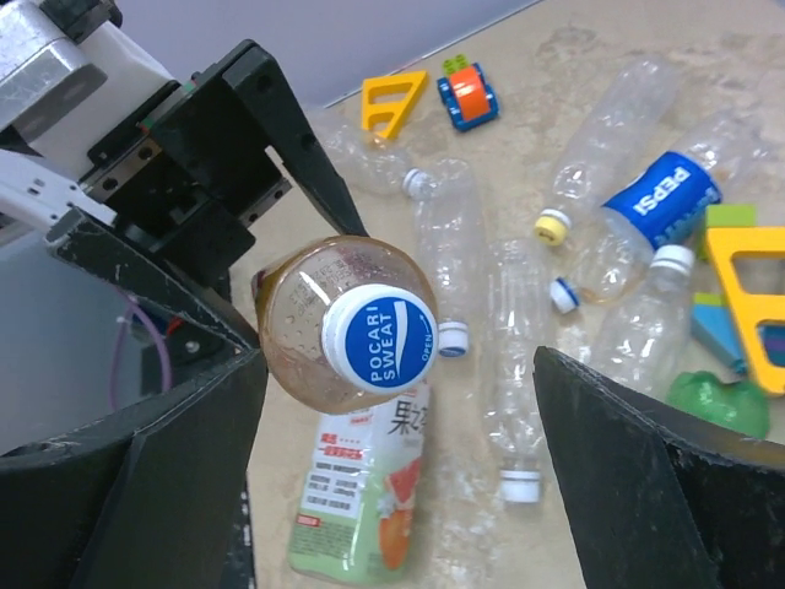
Seen from the camera, does reaching the white cap at (566, 300) from its right put the hand between the green bottle at (734, 405) and the white cap at (566, 300)? -> Yes
If I want to set a napkin beside the yellow cap at (552, 230) on the side away from the green bottle at (734, 405), which side of the yellow cap at (552, 230) is that in the image, left or right? -> Left
If the camera turned toward the yellow cap at (552, 230) and badly overshot, from which edge of the view would the yellow cap at (552, 230) leave, right or left? -> Left
